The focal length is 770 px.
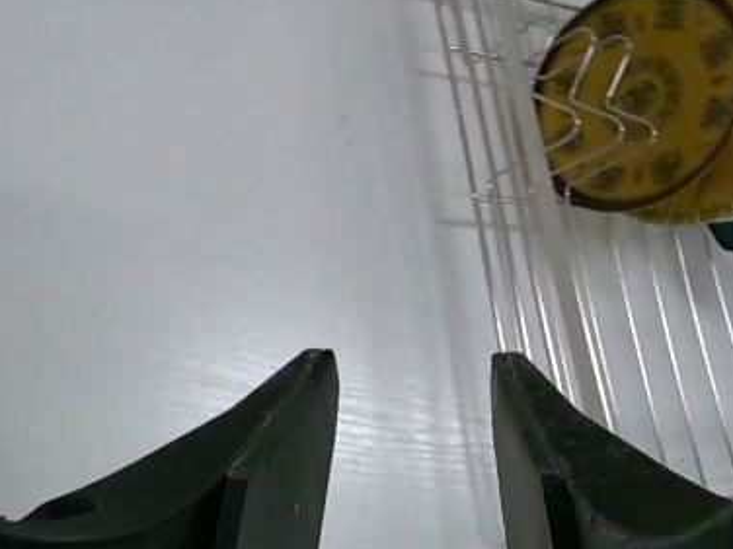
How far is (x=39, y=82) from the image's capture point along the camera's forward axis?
387 millimetres

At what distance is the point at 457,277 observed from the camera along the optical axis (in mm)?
450

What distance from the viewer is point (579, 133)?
1.561ft

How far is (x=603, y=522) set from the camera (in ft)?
0.212

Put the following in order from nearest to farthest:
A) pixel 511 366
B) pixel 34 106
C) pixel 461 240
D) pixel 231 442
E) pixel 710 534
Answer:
pixel 710 534 → pixel 231 442 → pixel 511 366 → pixel 34 106 → pixel 461 240

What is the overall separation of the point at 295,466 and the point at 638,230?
46.8cm

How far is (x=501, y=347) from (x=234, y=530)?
37.3cm

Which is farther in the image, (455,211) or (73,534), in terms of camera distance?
(455,211)

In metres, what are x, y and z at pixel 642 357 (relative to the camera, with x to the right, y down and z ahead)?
(0.182, 0.055, 0.486)

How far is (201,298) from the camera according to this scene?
383 millimetres

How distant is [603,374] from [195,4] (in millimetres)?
327

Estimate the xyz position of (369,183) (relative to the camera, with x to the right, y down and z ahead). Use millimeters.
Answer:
(3, -53, 450)

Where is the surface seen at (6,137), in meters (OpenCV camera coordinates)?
(-0.167, -0.064, 0.371)

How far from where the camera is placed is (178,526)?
0.069 metres

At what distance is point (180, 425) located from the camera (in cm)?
35.7

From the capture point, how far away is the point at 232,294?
15.38 inches

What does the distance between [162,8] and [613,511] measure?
0.426 m

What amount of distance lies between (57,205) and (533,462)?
0.330 m

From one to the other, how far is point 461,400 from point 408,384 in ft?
0.108

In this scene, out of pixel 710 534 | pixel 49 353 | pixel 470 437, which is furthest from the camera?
pixel 470 437

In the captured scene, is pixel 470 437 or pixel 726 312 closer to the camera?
pixel 470 437

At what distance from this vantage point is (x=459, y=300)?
1.459 ft

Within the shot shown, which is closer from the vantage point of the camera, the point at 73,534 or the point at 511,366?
the point at 73,534
